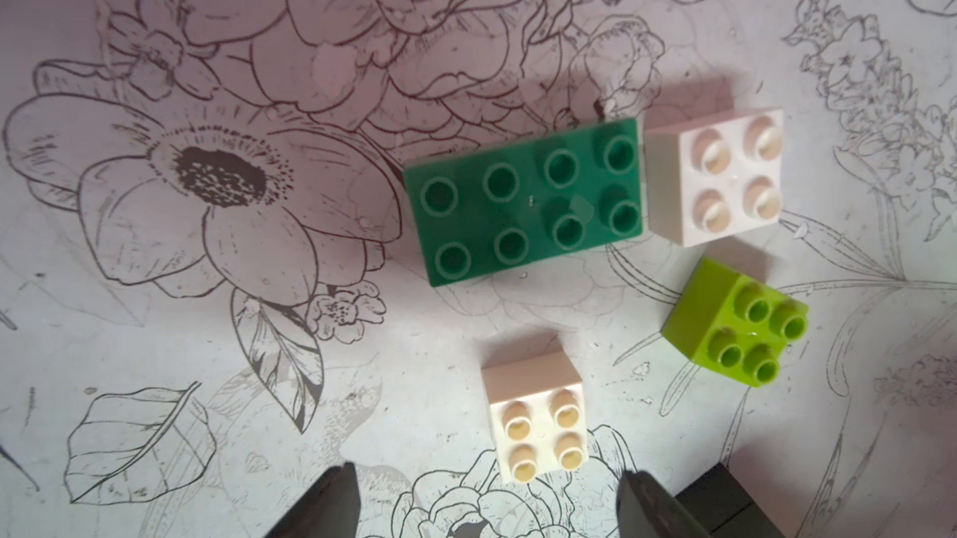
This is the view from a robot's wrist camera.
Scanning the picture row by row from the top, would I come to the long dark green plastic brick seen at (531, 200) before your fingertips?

yes

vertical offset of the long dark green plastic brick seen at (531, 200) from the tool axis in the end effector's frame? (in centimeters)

up: 5.4

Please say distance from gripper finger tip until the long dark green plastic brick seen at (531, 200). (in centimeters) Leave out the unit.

6.9

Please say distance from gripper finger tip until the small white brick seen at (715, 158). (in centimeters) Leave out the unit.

10.1

